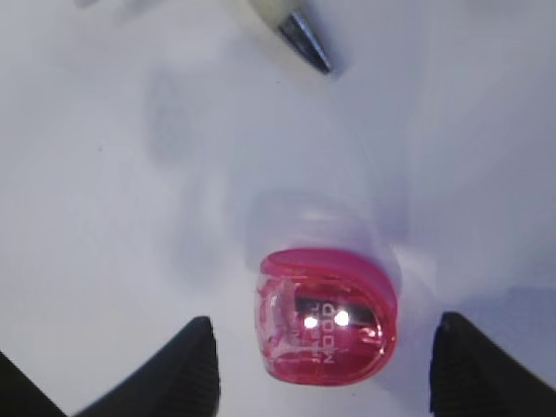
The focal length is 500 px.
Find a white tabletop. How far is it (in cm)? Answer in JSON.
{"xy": [527, 153], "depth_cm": 13.3}
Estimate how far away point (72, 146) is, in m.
0.155
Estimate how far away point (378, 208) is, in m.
0.144
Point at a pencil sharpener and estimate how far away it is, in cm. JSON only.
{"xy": [326, 329], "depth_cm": 13.8}
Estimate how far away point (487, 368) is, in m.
0.090
